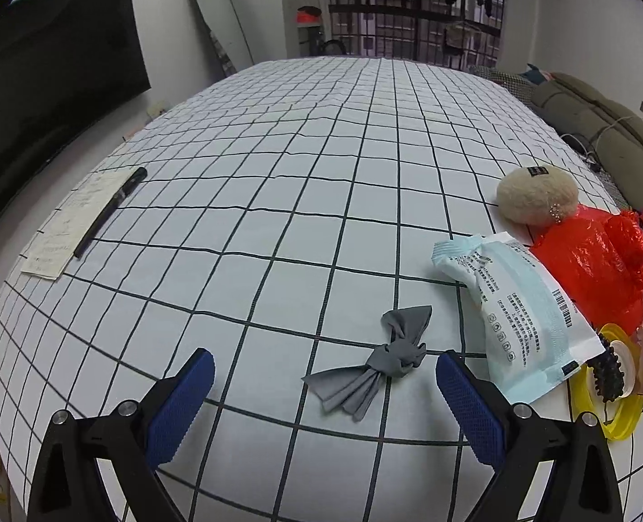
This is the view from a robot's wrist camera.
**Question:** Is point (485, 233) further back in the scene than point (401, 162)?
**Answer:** no

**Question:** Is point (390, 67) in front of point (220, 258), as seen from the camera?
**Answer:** no

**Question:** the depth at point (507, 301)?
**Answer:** 10.7 cm

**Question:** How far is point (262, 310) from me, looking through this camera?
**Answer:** 15.1 cm

